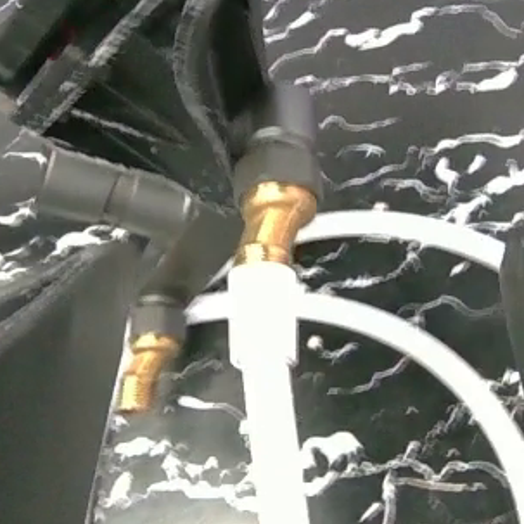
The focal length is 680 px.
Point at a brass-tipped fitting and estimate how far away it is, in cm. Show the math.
Position in the image: (275, 210)
Edges: (273, 262), (281, 184)
Size in pixels = √((281 − 273)² + (262 − 184)²) = 78 px
Actual size ≈ 2.5 cm
Depth = focal length × actual size ÷ size in pixels = 680 × 2.5 ÷ 78 = 21.8 cm
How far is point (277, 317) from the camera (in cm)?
20.5
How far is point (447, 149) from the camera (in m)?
0.431
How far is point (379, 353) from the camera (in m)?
0.379
